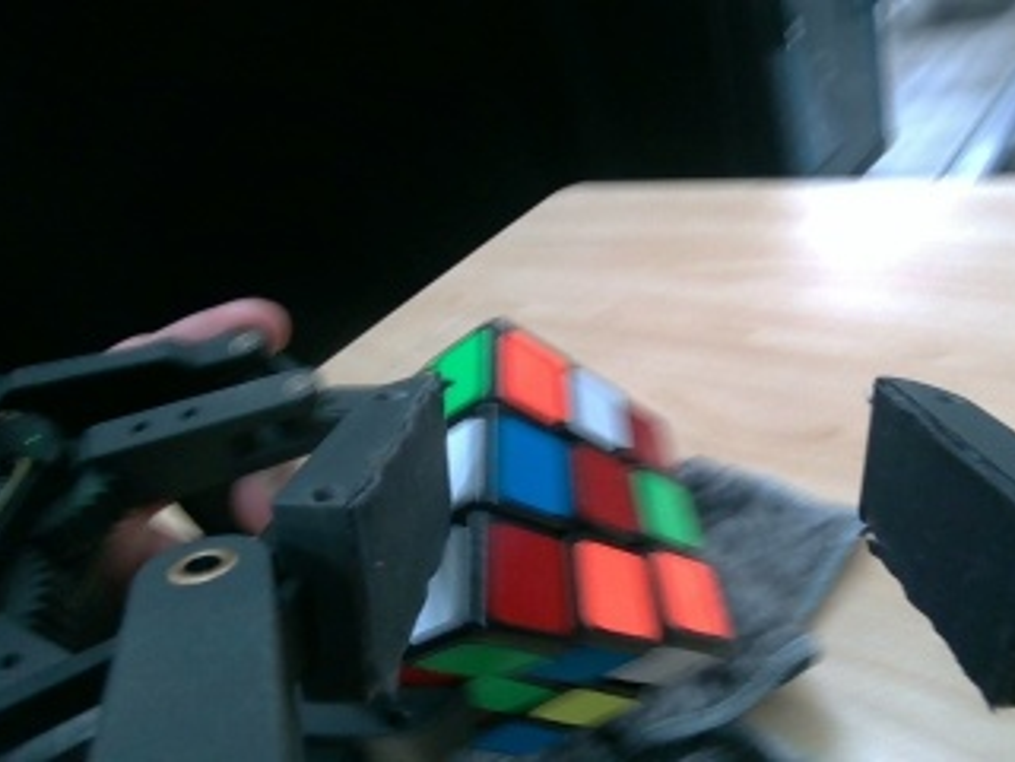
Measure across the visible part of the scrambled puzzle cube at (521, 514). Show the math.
Actual size ~ 8.1 cm
Opposite edges: (454, 344), (604, 721)
Size in pixels = sqrt((604 - 454)**2 + (721 - 344)**2) = 406 px
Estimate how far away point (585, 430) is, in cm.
13.8
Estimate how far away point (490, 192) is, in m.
1.37
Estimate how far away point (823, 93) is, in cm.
163.3
